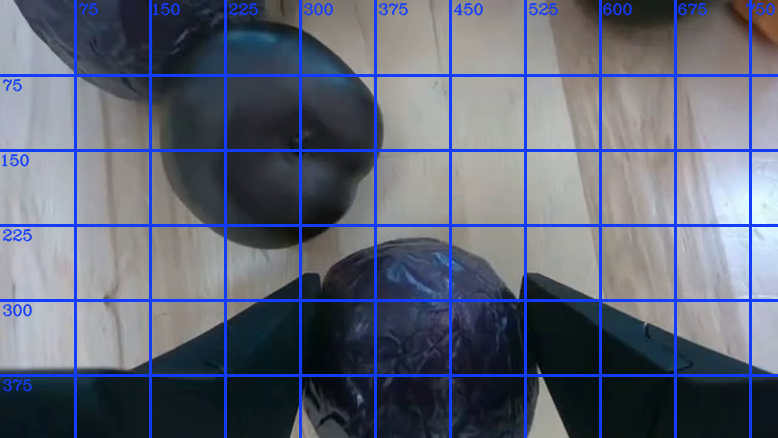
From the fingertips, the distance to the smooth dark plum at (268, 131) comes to 59 mm.
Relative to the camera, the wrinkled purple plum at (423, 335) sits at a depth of 82 mm.
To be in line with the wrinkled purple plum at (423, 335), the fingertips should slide 3 mm left.
